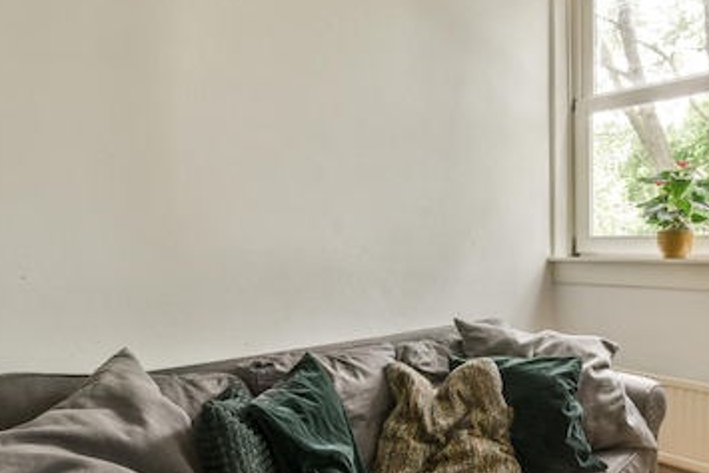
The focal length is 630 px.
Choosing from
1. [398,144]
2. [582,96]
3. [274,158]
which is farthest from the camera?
[582,96]

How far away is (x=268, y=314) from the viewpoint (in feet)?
7.01

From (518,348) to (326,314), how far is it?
695mm

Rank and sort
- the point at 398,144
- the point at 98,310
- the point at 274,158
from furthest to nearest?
1. the point at 398,144
2. the point at 274,158
3. the point at 98,310

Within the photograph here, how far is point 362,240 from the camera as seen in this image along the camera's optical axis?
242cm

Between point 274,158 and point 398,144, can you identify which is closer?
point 274,158

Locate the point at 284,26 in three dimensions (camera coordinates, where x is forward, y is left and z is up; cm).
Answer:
(223, 23, 71)

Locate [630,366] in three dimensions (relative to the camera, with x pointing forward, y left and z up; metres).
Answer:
(2.95, -1.33, -0.63)

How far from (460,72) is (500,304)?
1074 mm

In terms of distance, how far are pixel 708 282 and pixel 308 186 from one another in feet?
5.87

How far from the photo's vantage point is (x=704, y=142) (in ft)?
9.28

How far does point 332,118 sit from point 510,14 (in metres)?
1.28

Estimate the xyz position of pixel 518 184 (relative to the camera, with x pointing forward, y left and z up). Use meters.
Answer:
(3.09, -0.81, 0.25)

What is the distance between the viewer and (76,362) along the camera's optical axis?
5.67 feet

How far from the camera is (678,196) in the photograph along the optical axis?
2743mm

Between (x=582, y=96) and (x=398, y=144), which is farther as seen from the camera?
(x=582, y=96)

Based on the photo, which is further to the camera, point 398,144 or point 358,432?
point 398,144

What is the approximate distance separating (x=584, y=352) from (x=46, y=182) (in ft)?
5.74

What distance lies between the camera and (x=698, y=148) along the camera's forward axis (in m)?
2.85

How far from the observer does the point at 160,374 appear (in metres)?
1.73

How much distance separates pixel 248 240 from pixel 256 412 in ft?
2.49

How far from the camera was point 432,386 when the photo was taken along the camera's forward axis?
196 cm

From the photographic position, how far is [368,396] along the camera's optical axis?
1.88 meters
